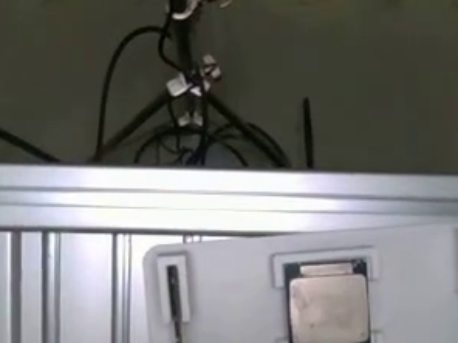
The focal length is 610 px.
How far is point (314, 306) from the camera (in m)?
0.327
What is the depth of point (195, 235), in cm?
34.9
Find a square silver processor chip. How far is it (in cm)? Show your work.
Pixel: (328, 291)
Opposite edges: (288, 311), (369, 306)
Span in pixels = sqrt((369 - 288)^2 + (311 - 306)^2) = 81 px
Actual span ≈ 4.3 cm
Distance = focal length * actual span / span in pixels = 610 * 4.3 / 81 = 32.4 cm
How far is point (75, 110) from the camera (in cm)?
118.7
